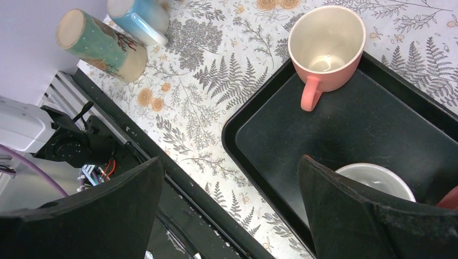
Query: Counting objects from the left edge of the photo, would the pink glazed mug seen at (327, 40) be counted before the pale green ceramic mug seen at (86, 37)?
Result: No
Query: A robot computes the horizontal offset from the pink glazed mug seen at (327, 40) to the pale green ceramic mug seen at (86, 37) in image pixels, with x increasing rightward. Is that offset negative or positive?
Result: Negative
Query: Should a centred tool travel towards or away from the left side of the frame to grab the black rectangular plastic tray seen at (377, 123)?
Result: Away from
